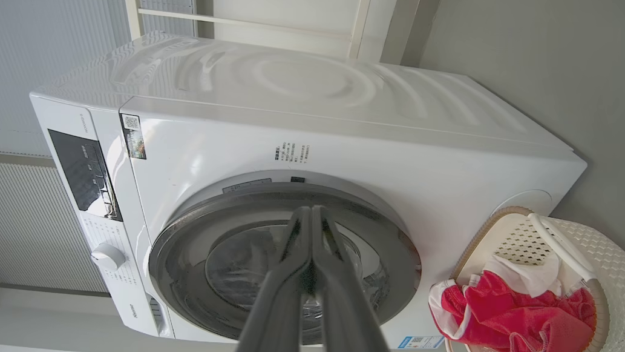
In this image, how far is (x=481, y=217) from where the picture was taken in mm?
487

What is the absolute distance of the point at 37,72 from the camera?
1.167 meters

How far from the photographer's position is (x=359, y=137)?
39.9 cm

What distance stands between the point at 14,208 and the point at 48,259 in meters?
0.405

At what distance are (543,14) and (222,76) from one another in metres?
0.606

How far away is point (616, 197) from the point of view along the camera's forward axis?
40.9cm

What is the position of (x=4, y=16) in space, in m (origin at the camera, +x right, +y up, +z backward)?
(-1.206, 0.625, -1.036)

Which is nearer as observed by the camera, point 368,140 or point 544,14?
point 368,140

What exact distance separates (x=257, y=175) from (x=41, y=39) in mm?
1336

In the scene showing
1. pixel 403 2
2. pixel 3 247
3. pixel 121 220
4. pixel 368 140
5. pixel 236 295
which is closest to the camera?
pixel 368 140

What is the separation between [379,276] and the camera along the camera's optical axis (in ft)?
1.732

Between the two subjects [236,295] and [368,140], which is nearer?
[368,140]

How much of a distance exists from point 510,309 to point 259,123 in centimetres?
47.5

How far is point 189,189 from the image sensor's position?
1.431 feet

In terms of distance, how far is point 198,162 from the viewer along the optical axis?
16.02 inches

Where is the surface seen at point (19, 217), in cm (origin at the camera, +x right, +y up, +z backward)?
(-165.4, -23.8, -156.6)

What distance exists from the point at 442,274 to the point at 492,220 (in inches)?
6.33

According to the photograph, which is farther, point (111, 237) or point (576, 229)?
point (111, 237)

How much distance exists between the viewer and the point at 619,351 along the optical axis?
29.8 cm

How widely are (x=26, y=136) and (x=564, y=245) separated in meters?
1.970

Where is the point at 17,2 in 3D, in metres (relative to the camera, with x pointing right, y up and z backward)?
(-1.129, 0.661, -1.014)

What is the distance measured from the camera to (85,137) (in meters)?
0.390

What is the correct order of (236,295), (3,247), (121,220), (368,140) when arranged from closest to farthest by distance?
(368,140)
(121,220)
(236,295)
(3,247)
